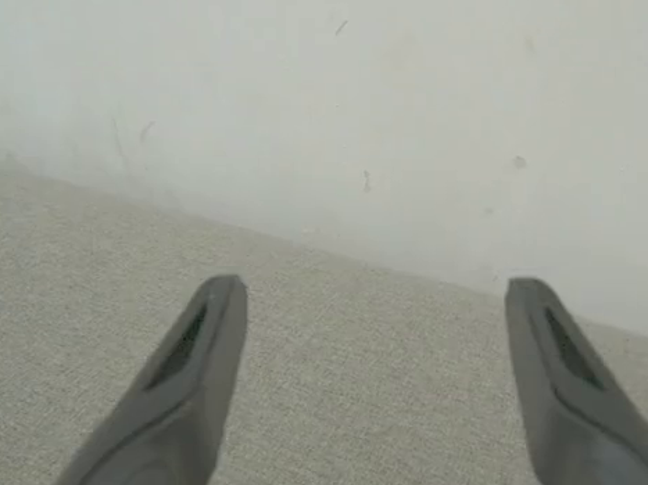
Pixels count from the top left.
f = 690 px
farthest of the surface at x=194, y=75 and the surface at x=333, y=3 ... The surface at x=194, y=75
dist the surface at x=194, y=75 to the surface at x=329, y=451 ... 0.392 m
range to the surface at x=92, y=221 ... 0.483 m
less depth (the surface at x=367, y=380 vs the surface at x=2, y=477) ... The surface at x=2, y=477
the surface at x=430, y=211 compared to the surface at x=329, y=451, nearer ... The surface at x=329, y=451
